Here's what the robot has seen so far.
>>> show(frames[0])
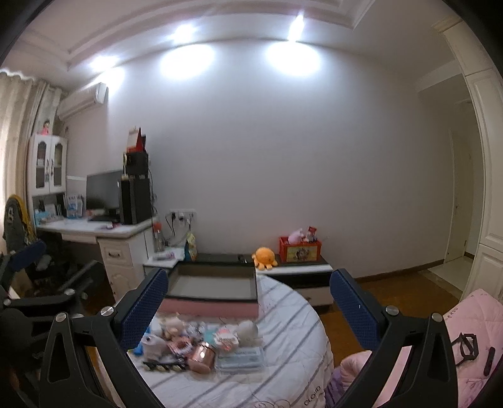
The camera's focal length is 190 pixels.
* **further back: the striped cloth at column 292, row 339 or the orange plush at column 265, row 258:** orange plush
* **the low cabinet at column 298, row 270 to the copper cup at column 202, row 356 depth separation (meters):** 1.10
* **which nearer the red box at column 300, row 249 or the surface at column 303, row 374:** surface at column 303, row 374
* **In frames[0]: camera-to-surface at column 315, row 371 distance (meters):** 0.26
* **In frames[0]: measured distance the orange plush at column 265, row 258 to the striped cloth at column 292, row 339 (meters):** 1.06
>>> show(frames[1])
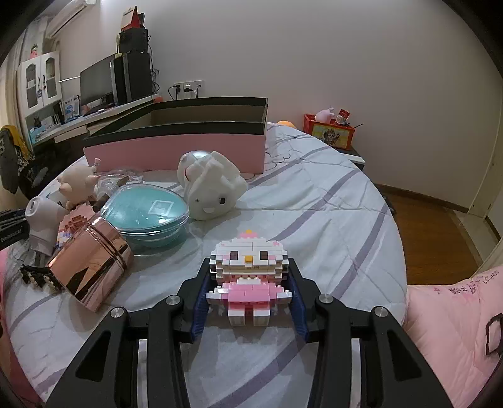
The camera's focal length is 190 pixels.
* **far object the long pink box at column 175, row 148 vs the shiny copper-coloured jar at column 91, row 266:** long pink box
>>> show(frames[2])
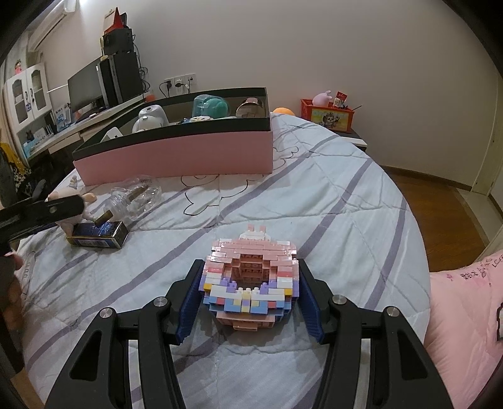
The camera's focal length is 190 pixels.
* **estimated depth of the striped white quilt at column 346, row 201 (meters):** 0.16
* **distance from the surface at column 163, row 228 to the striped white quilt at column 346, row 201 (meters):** 0.16
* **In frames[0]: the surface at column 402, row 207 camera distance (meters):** 1.66
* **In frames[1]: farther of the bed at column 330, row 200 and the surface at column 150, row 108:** surface at column 150, row 108
